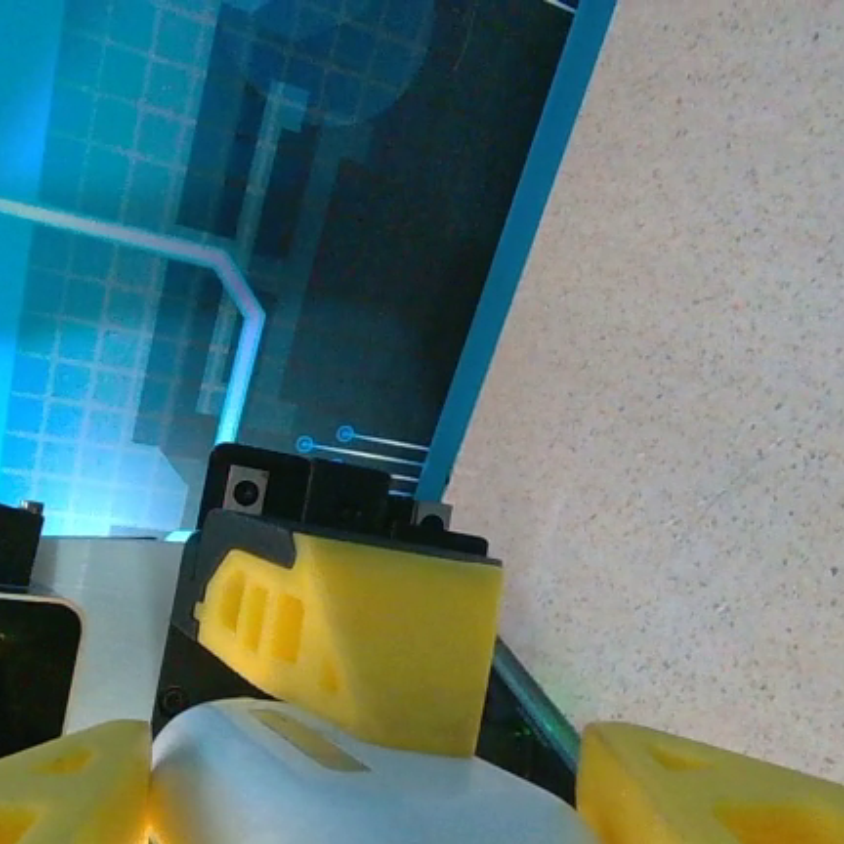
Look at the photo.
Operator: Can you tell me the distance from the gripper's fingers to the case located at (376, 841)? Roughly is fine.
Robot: approximately 2 centimeters
